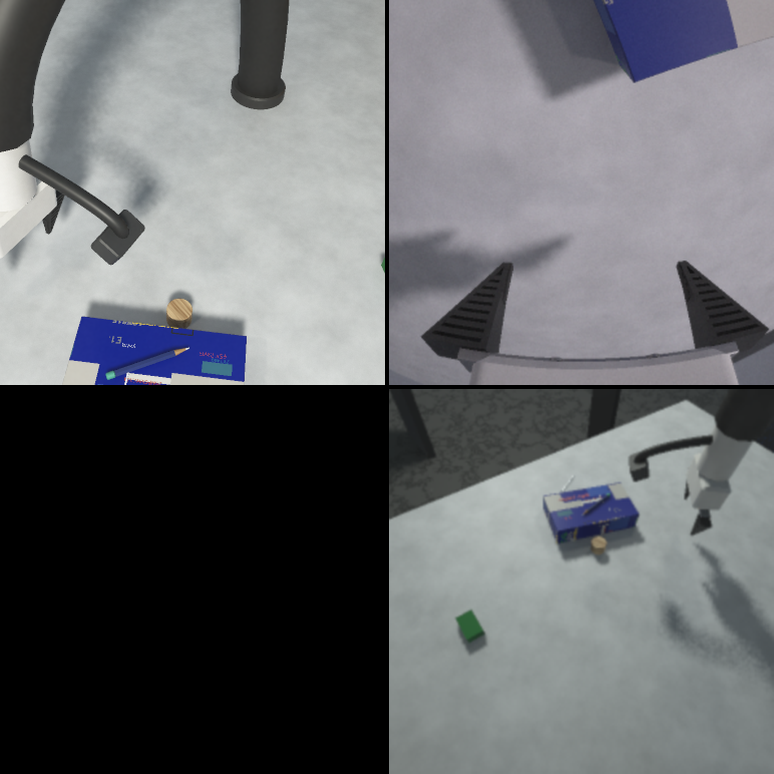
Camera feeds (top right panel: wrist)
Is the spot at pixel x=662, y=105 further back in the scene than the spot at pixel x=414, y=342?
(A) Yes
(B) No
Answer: B
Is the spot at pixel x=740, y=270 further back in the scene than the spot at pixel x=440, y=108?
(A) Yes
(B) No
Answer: A
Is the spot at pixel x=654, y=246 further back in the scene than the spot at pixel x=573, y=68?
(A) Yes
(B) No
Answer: A
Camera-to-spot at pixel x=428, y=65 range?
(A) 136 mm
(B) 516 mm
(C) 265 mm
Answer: A
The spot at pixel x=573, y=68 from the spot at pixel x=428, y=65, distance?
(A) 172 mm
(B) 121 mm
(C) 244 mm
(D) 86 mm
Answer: D
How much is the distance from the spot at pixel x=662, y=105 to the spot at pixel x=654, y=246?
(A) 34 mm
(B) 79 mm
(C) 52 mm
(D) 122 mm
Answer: D
